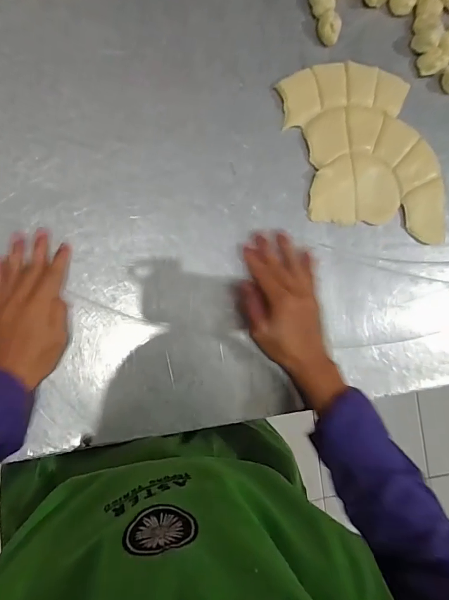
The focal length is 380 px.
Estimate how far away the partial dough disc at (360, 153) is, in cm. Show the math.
Edges: (351, 61), (351, 224)
True size ≈ 19.2 cm
Size in pixels = 224 − 61 = 163 px
Distance from the camera = focal length × true size / size in pixels = 380 × 19.2 / 163 = 44.8 cm
